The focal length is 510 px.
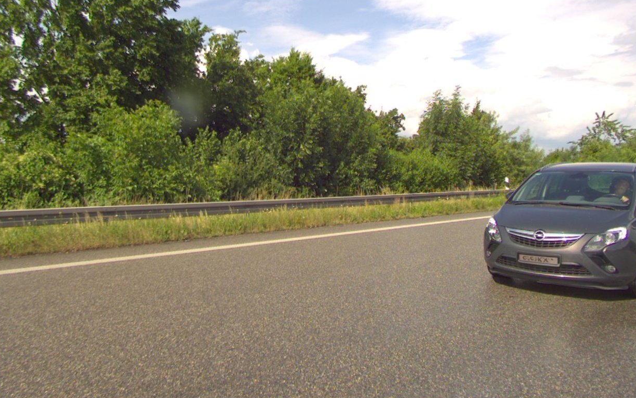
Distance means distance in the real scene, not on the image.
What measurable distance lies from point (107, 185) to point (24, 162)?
222 cm

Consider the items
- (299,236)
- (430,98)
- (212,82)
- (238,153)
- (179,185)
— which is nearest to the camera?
(299,236)

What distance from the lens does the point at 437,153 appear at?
29439 millimetres

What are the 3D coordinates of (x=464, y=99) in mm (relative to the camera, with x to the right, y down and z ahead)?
(7981, -5348, 29806)

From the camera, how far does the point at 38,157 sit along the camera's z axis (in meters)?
12.7

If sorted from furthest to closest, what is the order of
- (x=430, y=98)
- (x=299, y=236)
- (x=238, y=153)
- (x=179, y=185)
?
1. (x=430, y=98)
2. (x=238, y=153)
3. (x=179, y=185)
4. (x=299, y=236)

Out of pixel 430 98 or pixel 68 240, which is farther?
pixel 430 98

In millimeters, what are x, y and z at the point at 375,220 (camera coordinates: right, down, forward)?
(1708, 623, 16189)

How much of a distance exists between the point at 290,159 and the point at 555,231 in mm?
13027

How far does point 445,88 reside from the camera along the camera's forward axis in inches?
1131

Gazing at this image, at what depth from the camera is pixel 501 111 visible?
119ft

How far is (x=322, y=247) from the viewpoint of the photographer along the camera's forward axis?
1032 centimetres

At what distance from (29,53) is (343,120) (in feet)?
42.9

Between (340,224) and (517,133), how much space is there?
79.1 ft

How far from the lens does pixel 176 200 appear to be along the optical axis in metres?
13.8

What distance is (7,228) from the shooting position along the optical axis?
9.18m

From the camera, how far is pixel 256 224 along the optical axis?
12910mm

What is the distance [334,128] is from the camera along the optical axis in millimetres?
22546

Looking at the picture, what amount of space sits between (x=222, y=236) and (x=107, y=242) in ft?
9.11

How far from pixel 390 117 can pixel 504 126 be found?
9467mm

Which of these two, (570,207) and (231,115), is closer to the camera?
(570,207)

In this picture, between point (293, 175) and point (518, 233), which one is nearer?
point (518, 233)

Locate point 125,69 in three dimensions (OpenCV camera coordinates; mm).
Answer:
(-7654, -4944, 19478)
